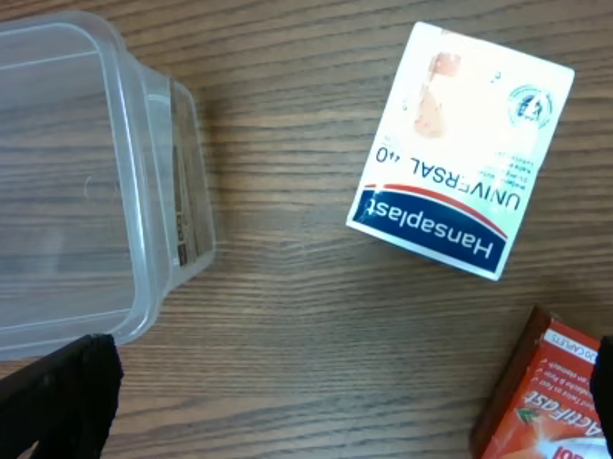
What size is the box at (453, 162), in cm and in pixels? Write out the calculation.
Actual size ≈ 10.6 cm
Edge pixels: (422, 253), (495, 45)
Apparent size = √((495 − 422)² + (253 − 45)²) = 220 px
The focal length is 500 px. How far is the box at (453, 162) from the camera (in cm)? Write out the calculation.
Distance from the camera = focal length × actual size / apparent size = 500 × 10.6 / 220 = 24.1 cm
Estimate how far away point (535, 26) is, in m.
0.270
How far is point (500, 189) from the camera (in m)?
0.238
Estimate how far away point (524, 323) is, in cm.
27.4
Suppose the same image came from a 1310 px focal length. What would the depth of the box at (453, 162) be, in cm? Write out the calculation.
Distance from the camera = focal length × actual size / apparent size = 1310 × 10.6 / 220 = 63.1 cm
